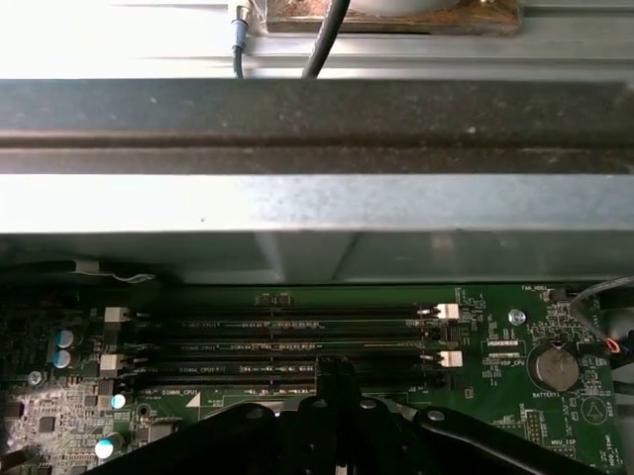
Estimate the camera's range to point 262,335.
(A) 11.5 inches
(B) 18.0 inches
(C) 7.4 inches
=> C
How far is point 100,268 from me, looking through this camera?
(A) 22.3 inches
(B) 11.7 inches
(C) 6.2 inches
=> C
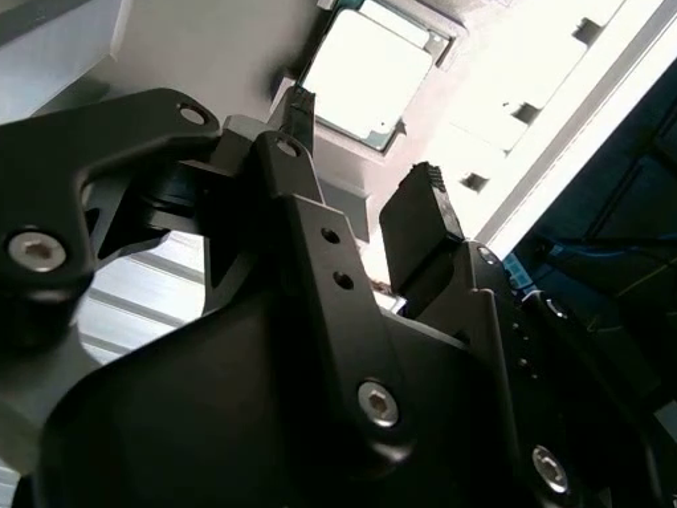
Estimate the camera's range to point 327,360.
(A) 1.5 inches
(B) 5.4 inches
(C) 2.8 inches
(D) 10.3 inches
=> C
How far is point 188,210 from me, looking through this camera?
(A) 4.4 inches
(B) 2.0 inches
=> A
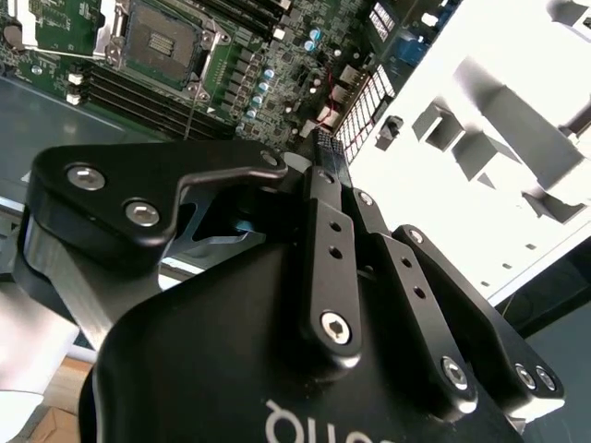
Estimate the camera's range to point 579,329.
(A) 64.2 inches
(B) 37.6 inches
=> A
How far is point 415,96 from me, looking through this camera?
(A) 7.0 inches
(B) 27.1 inches
(C) 13.8 inches
=> A
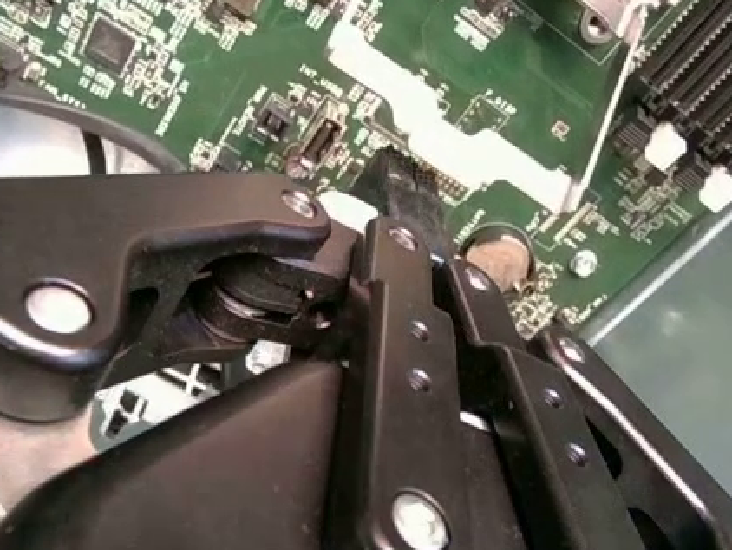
Estimate the camera's range to point 174,311.
(A) 8.1 inches
(B) 4.1 inches
=> B
How far is point 214,85 from me, looking through this camera?
(A) 4.2 inches
(B) 12.9 inches
(C) 7.3 inches
=> C
